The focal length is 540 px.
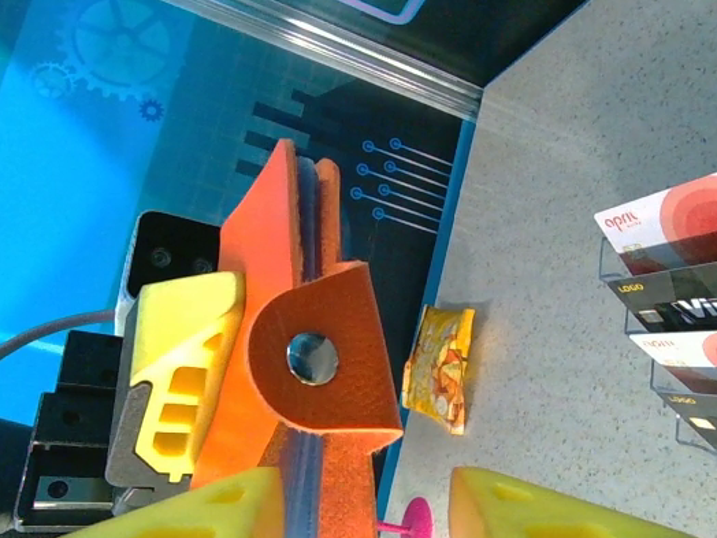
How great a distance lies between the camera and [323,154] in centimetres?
77.6

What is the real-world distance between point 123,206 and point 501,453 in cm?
54.3

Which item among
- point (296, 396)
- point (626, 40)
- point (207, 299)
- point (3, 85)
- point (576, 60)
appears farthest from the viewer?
point (3, 85)

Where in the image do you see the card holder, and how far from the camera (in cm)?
[318, 359], 10.1 cm

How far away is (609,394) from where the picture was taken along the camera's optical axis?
37.9 cm

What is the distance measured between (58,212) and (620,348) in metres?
0.646

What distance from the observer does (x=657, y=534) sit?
64 mm

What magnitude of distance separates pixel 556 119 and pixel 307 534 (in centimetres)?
55.1

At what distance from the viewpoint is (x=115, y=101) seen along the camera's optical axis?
70.4 centimetres

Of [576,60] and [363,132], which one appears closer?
[576,60]

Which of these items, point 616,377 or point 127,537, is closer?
point 127,537

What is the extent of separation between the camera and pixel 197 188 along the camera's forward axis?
0.720m

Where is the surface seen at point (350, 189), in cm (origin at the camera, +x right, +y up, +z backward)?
(-1.1, 11.4, -78.2)

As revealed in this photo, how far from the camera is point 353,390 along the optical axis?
0.100 metres

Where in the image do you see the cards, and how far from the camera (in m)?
(705, 305), 0.243 m

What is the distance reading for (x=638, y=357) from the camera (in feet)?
1.199

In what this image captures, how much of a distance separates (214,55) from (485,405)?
581 millimetres

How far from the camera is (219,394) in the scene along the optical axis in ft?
0.491

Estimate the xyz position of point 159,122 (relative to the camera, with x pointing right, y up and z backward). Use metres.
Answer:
(-0.264, 0.194, -0.717)
